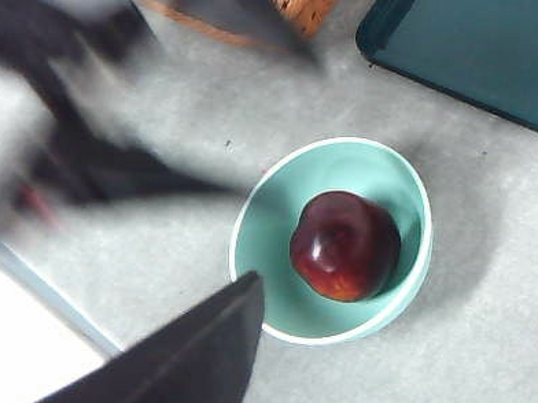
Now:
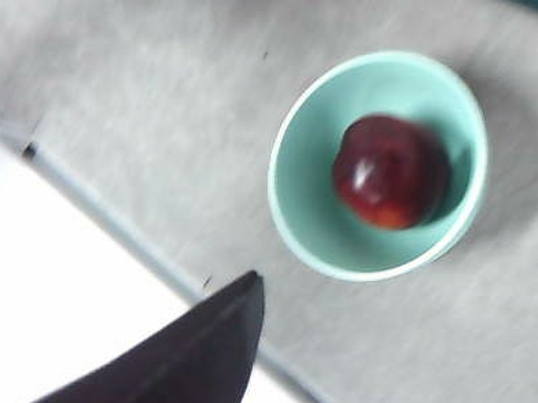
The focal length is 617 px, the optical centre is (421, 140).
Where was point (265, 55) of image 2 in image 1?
[228, 143]
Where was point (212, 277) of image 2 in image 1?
hidden
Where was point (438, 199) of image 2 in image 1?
[388, 271]
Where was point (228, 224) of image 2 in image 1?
[183, 303]
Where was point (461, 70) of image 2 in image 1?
[409, 155]
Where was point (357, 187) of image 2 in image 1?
[313, 258]
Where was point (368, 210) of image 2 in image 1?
[322, 280]
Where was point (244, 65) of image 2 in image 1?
[207, 152]
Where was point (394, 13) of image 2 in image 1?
[349, 106]
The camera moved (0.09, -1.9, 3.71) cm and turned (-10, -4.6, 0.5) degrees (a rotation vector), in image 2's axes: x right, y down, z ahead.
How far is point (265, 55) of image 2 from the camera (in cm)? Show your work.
In image 1: (228, 143)
Lens distortion: small
Corrected for the turn = (228, 143) rotated by (10, 4.6, -0.5) degrees = (279, 37)
Disparity in y = 37 - 55 = -18 px
Pixels from centre = 37 - 140 = -103 px
Depth = (focal length * move down - pixels from centre * move ahead) / disparity = (617 * (-1.9) - (-103) * 3.71) / (-18) = (-1172.3 - (-382.13)) / (-18) = -790.17 / (-18) = 43.9 cm
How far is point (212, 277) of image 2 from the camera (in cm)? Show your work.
In image 1: hidden, so can't triangulate
Depth by eye ~ 38.9 cm
